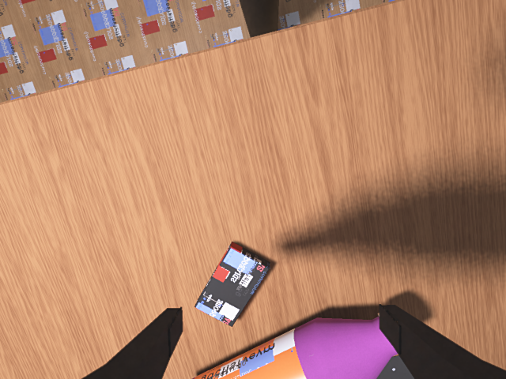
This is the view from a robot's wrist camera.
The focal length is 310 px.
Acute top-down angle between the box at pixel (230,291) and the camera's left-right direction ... 61°
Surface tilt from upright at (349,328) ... 5°
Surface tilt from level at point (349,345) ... 55°
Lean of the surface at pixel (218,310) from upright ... 90°
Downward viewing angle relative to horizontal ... 76°
